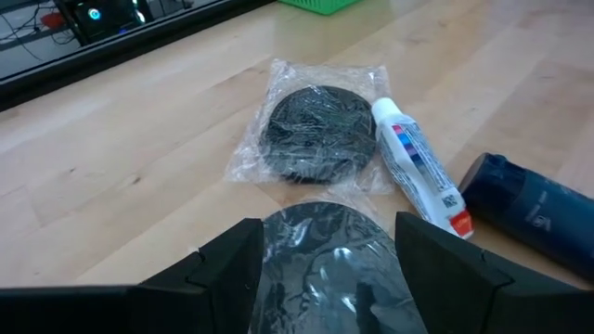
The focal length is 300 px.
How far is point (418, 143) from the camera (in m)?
0.154
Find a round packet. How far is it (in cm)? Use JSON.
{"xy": [319, 250], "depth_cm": 13.0}
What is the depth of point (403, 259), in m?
0.098
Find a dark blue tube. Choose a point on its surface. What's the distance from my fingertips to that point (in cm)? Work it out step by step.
Where the fingertips would meet: pixel (327, 223), depth ≈ 11.0 cm
Dark blue tube: pixel (529, 209), depth ≈ 12.5 cm
Forward = object depth - fingertip depth = 12.5 - 11.0 = 1.5 cm
Right of the fingertips ≈ 8.7 cm
Down from the fingertips ≈ -0.3 cm
Straight-line distance = √(forward² + right² + down²) = √(1.5² + 8.7² + (-0.3)²) = 8.8 cm
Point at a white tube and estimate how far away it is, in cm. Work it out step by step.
Location: (419, 162)
Edge pixels: (398, 183), (437, 159)
Size in the image = √((437 - 398)² + (183 - 159)²) = 46 px
Actual size ≈ 2.3 cm
Depth = focal length · actual size / size in the image = 300 · 2.3 / 46 = 15.0 cm
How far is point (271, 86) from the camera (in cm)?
24.3
